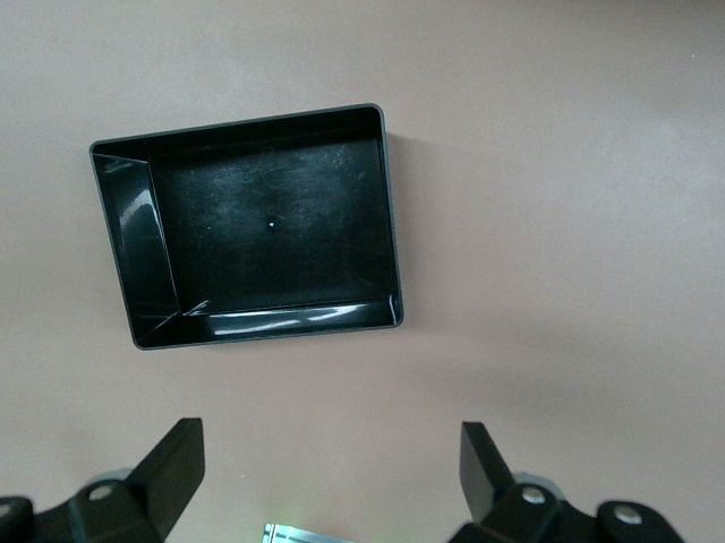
depth of the black box seen at (136, 259) - 0.543m.
range to the spot at (238, 207) - 0.579m.
depth to the spot at (169, 483) - 0.124m.
farther one between the spot at (57, 20) and the spot at (156, 431) - The spot at (156, 431).
the spot at (33, 175) camera depth - 0.587m.
direct distance the black box seen at (136, 259)–the spot at (33, 175) - 0.204m.
the spot at (547, 382) depth - 0.602m.
